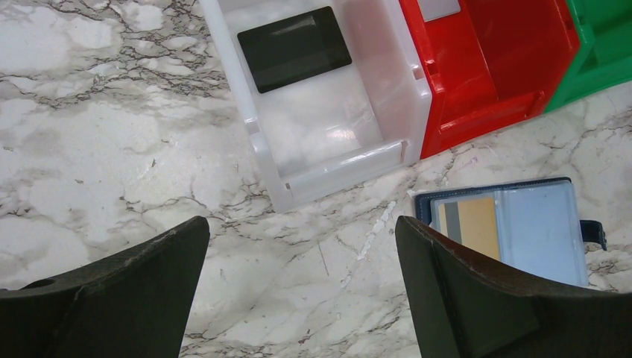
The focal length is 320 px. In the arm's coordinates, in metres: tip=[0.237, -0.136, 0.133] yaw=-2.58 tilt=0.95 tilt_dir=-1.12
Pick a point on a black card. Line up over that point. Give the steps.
Black card: pixel (295, 48)
Going straight down, the gripper lands at: (287, 216)
Gap right in the picture ≈ 0.005 m
Gap up in the picture ≈ 0.140 m
Picture right, in the arm's axes = (cos(yaw), sin(yaw)) = (cos(-2.58), sin(-2.58)) = (-0.846, -0.533)
Picture up, in the arm's axes = (-sin(yaw), cos(yaw)) = (0.533, -0.846)
Move = gap right · picture right + gap up · picture up = 0.005 · (-0.846, -0.533) + 0.140 · (0.533, -0.846) = (0.070, -0.121) m
New position = tip + move = (0.237, -0.136) + (0.070, -0.121) = (0.307, -0.257) m
Distance to move = √(0.070² + (-0.121)²) = 0.140 m
Lined up to begin with (within 0.02 m)? 0.140 ≥ 0.02, so no
